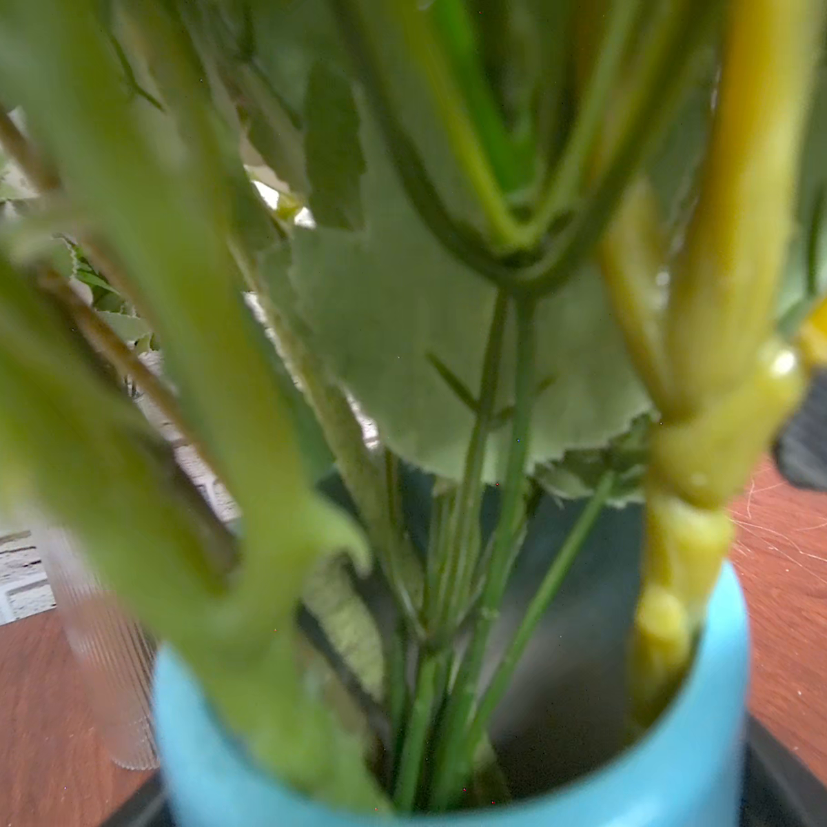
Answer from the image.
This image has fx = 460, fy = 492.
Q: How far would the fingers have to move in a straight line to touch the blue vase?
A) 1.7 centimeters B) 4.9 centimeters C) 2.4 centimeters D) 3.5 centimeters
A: B
